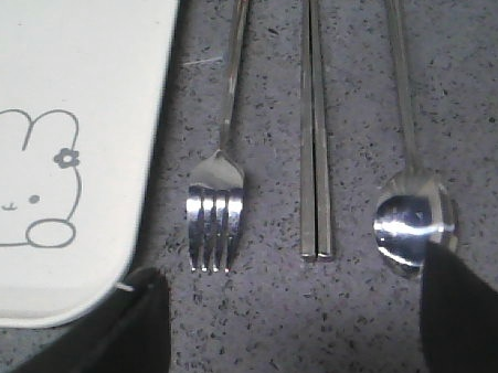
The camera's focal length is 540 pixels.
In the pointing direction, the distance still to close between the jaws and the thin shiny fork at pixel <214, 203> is 12cm.
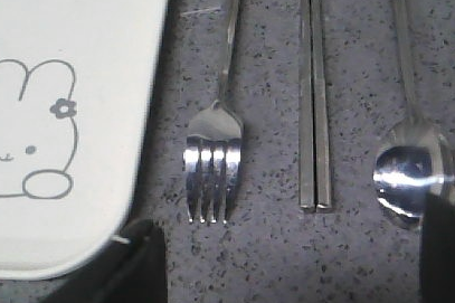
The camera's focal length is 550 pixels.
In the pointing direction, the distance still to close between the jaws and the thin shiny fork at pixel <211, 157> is 12cm.
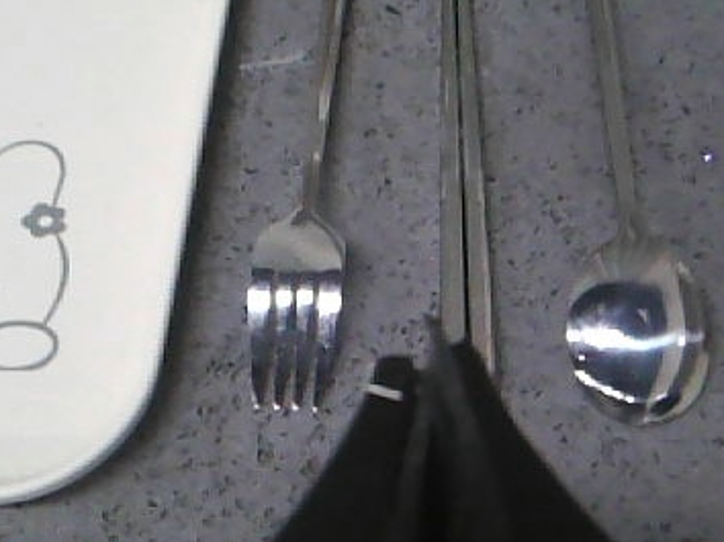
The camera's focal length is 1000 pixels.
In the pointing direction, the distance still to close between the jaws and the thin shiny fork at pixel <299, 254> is 15cm.
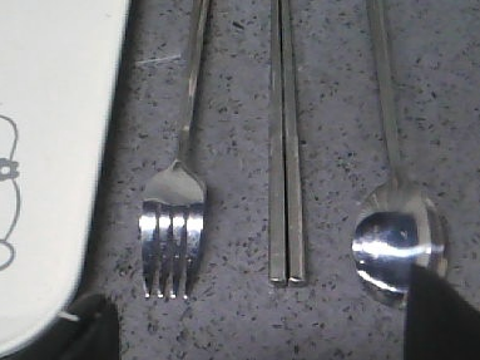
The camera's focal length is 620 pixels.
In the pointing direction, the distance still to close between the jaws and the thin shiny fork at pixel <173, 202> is 13cm.
